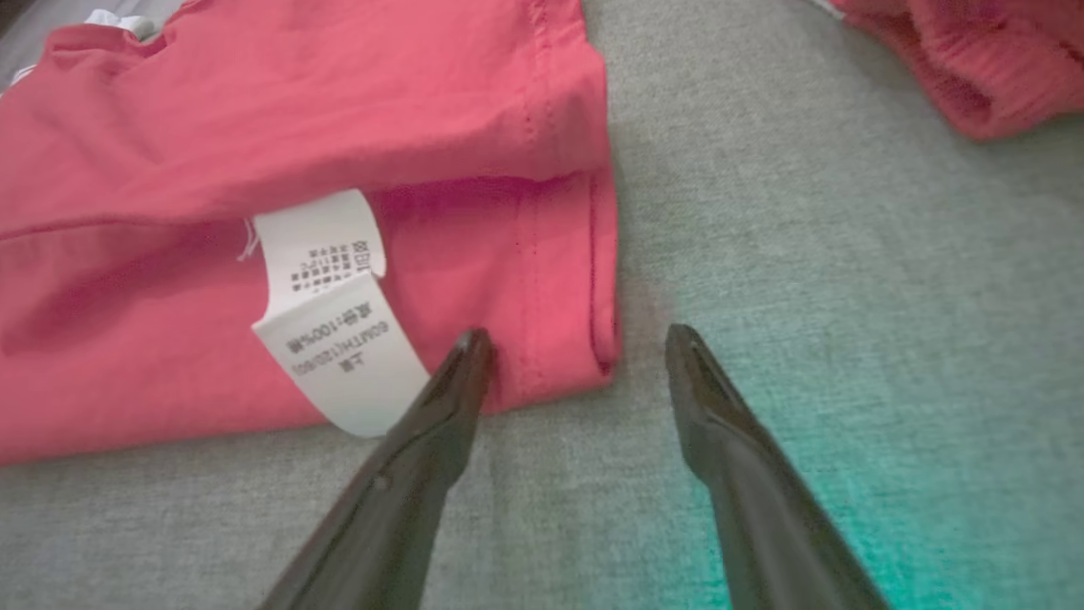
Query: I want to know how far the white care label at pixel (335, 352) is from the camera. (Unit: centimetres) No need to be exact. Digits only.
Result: 9
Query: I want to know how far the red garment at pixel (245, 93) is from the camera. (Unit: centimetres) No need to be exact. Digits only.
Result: 17
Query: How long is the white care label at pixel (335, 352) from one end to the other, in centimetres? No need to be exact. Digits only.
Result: 6
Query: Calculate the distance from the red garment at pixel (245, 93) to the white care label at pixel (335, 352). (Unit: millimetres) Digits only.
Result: 140
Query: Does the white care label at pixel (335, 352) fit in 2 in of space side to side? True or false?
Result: True
